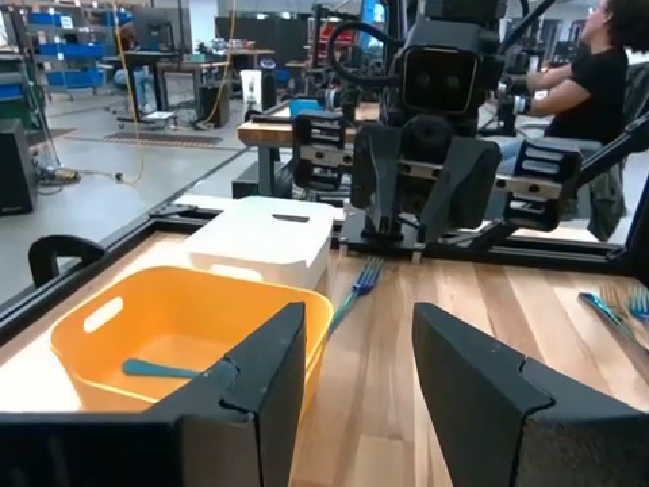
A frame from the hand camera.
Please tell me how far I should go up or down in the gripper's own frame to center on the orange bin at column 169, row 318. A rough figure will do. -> It's 17 centimetres down in the gripper's frame.
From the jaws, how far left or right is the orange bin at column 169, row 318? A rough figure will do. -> Best guess: 17 centimetres to the left.
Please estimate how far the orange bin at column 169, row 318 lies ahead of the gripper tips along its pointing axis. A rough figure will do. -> About 30 centimetres.
